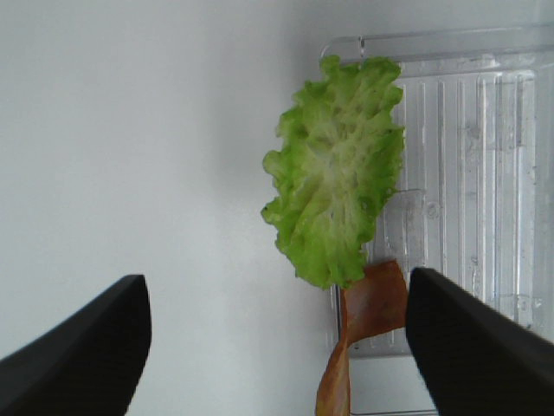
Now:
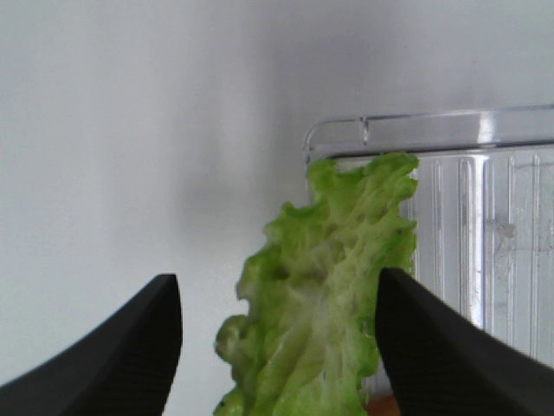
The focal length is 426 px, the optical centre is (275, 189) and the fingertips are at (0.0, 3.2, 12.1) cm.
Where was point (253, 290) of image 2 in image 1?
[285, 134]
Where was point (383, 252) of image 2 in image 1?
[378, 149]
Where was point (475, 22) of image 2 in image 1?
out of view
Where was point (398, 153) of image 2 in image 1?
[383, 57]
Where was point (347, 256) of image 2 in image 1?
[349, 137]
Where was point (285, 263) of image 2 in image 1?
[305, 125]
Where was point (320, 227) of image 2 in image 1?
[329, 107]
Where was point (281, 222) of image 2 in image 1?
[303, 95]
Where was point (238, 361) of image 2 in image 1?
[276, 175]
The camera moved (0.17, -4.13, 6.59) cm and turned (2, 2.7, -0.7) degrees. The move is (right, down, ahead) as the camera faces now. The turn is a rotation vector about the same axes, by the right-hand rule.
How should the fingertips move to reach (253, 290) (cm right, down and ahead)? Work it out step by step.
Same point in image 1: (285, 134)
Lens distortion: small
Corrected for the turn = (285, 134) rotated by (-2, -2.7, 0.7) degrees = (265, 149)
Disparity in y = 149 − 290 = -141 px
Pixels from centre = 149 − 189 = -40 px
Depth = (focal length × move down − pixels from centre × move ahead) ÷ disparity = (426 × (-4.13) − (-40) × 6.59) ÷ (-141) = (-1759.38 − (-263.6)) ÷ (-141) = -1495.78 ÷ (-141) = 10.6 cm
Right of the camera = (x − centre x) × depth ÷ focal length = (253 − 275) × 10.6 ÷ 426 = -0.5 cm
Down from the camera = (y − centre y) × depth ÷ focal length = (290 − 189) × 10.6 ÷ 426 = 2.5 cm
From the fingertips = (right, down, depth) − fingertips = (-0.5, 2.5, 10.6) − (0.0, 3.2, 12.1) = (-0.5, -0.7, -1.5) cm
Would closing now pinch that exact spot? maybe
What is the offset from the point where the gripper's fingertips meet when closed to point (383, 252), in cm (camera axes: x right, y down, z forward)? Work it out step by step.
Same point in image 1: (378, 149)
Lens distortion: small
Corrected for the turn = (378, 149) rotated by (-2, -2.7, 0.7) degrees = (357, 165)
Disparity in y = 165 − 252 = -87 px
Pixels from centre = 165 − 189 = -24 px
Depth = (focal length × move down − pixels from centre × move ahead) ÷ disparity = (426 × (-4.13) − (-24) × 6.59) ÷ (-87) = (-1759.38 − (-158.16)) ÷ (-87) = -1601.22 ÷ (-87) = 18.4 cm
Right of the camera = (x − centre x) × depth ÷ focal length = (383 − 275) × 18.4 ÷ 426 = 4.7 cm
Down from the camera = (y − centre y) × depth ÷ focal length = (252 − 189) × 18.4 ÷ 426 = 2.7 cm
From the fingertips = (right, down, depth) − fingertips = (4.7, 2.7, 18.4) − (0.0, 3.2, 12.1) = (4.7, -0.5, 6.3) cm
Would closing now pinch that exact spot? no
